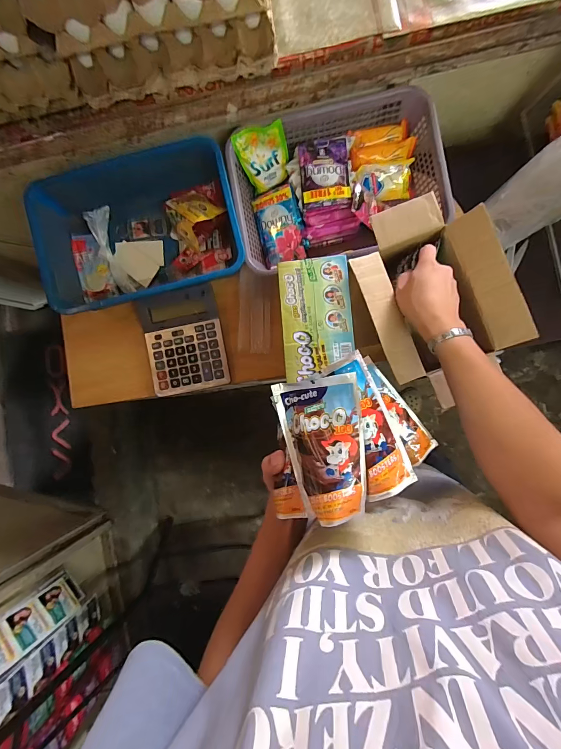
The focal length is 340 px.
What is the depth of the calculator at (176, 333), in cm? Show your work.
Edge pixels: (170, 291), (194, 392)
True span: about 19.4 cm
Span in pixels = sqrt((194 - 170)^2 + (392 - 291)^2) = 104 px
Distance = focal length * true span / span in pixels = 340 * 19.4 / 104 = 63.4 cm
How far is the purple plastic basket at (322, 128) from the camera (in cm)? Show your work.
Edge pixels: (233, 202), (445, 155)
True span: about 38.8 cm
Span in pixels = sqrt((445 - 233)^2 + (202 - 155)^2) = 217 px
Distance = focal length * true span / span in pixels = 340 * 38.8 / 217 = 60.8 cm
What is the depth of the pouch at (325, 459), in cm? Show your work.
Edge pixels: (311, 380), (334, 526)
True span: about 13.9 cm
Span in pixels = sqrt((334 - 311)^2 + (526 - 380)^2) = 148 px
Distance = focal length * true span / span in pixels = 340 * 13.9 / 148 = 31.9 cm
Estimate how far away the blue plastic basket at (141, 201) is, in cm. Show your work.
Edge pixels: (34, 252), (233, 201)
True span: about 37.6 cm
Span in pixels = sqrt((233 - 34)^2 + (252 - 201)^2) = 205 px
Distance = focal length * true span / span in pixels = 340 * 37.6 / 205 = 62.4 cm
